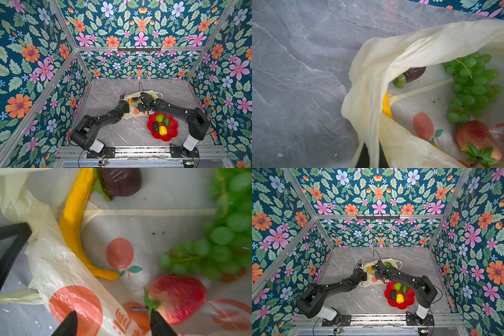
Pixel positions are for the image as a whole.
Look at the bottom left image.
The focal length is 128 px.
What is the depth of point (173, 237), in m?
0.184
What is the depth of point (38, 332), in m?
0.214
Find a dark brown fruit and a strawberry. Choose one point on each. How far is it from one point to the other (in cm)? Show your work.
Dark brown fruit: at (121, 181), depth ≈ 16.1 cm
Strawberry: at (178, 296), depth ≈ 14.2 cm
Difference across the image ≈ 14.2 cm
Depth difference = 16.1 - 14.2 = 1.9 cm
Distance = √(difference across the image² + depth difference²) = √(14.2² + 1.9²) = 14.3 cm
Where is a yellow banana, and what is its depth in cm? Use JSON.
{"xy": [74, 219], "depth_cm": 18.8}
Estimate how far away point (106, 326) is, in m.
0.140
